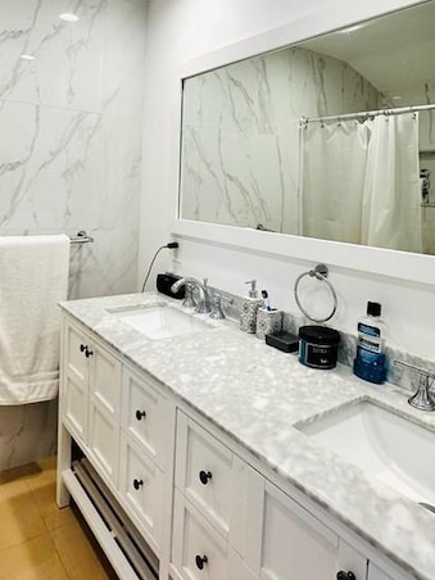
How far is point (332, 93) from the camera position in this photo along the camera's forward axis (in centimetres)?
139

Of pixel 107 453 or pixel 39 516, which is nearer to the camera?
pixel 107 453

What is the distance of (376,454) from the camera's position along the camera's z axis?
1209mm

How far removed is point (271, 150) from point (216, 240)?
1.50 ft

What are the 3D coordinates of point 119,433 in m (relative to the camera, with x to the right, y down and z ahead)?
(-0.33, 0.45, 1.50)

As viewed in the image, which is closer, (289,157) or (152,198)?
(289,157)

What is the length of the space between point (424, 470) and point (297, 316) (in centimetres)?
60

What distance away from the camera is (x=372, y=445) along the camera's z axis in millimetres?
1217

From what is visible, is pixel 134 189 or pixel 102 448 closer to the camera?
pixel 102 448

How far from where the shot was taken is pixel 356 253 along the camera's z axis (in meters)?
1.34

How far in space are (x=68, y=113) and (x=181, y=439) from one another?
1631mm

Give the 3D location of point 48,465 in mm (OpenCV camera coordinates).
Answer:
(-868, 856, 2298)

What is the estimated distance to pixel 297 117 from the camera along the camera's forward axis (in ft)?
5.00

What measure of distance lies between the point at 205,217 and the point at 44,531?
148 centimetres

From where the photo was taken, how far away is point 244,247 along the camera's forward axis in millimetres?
1735

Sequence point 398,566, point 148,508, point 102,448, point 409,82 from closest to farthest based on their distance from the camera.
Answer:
point 398,566
point 409,82
point 148,508
point 102,448

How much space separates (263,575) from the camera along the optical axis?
100cm

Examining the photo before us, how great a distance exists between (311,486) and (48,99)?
1934mm

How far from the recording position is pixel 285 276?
1.61 meters

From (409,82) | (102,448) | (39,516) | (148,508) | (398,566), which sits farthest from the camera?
(39,516)

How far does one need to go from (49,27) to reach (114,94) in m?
0.44

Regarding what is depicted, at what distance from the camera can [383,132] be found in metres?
1.28

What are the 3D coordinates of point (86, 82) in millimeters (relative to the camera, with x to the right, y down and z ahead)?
(-670, -1067, 2011)
